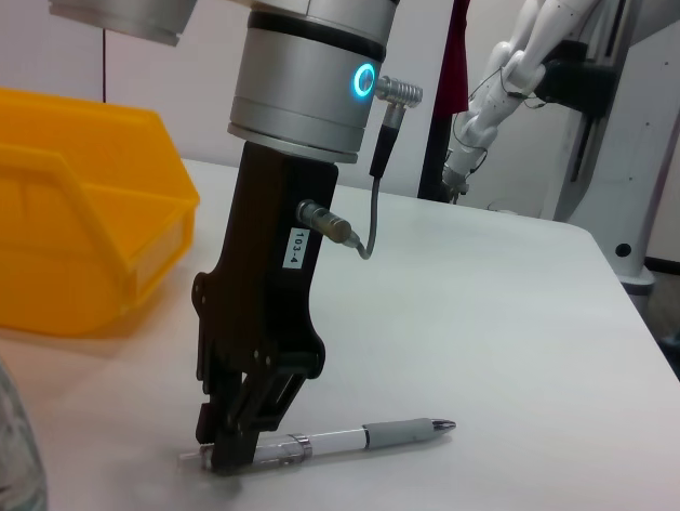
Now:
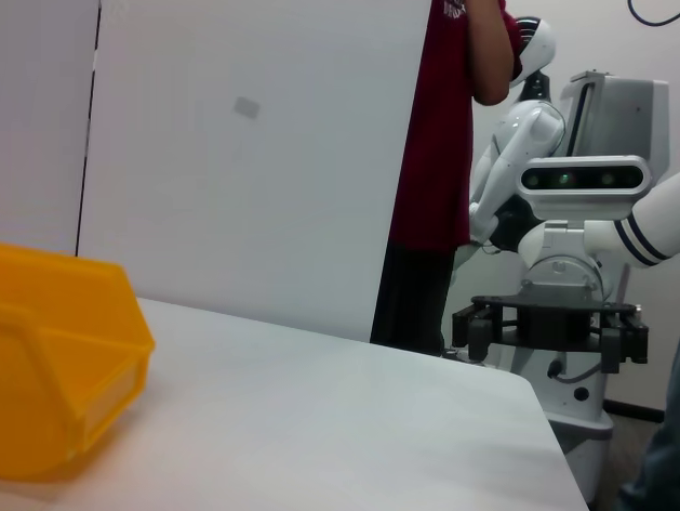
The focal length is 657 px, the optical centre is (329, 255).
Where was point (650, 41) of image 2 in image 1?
out of view
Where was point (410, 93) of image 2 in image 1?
out of view
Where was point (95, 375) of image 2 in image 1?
[140, 230]
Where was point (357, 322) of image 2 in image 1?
[403, 176]
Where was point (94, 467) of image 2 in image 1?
[149, 322]
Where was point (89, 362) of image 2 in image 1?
[132, 217]
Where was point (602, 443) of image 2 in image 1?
[643, 298]
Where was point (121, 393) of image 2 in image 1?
[170, 248]
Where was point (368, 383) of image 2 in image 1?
[422, 238]
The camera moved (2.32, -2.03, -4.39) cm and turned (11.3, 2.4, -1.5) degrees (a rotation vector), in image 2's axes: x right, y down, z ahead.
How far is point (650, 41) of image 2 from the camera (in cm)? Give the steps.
In image 1: out of view, so can't triangulate
Depth ≈ 245.0 cm
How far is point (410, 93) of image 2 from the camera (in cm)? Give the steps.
In image 1: out of view, so can't triangulate
Depth ≈ 80.0 cm
